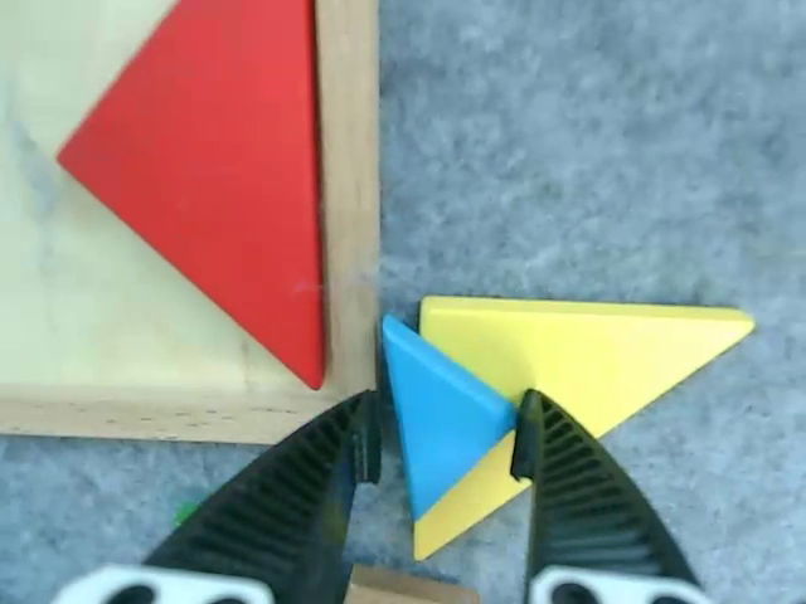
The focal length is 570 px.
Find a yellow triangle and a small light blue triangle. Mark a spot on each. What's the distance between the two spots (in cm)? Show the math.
Yellow triangle: at (592, 346), depth ≈ 11.4 cm
Small light blue triangle: at (441, 409), depth ≈ 11.7 cm
Difference across the image ≈ 3.3 cm
Depth difference = 11.7 - 11.4 = 0.3 cm
Distance = sqrt(difference across the image^2 + depth difference^2) = sqrt(3.3^2 + 0.3^2) = 3.3 cm
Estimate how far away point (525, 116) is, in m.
0.11
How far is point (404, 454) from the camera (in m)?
0.12
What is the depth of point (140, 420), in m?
0.13
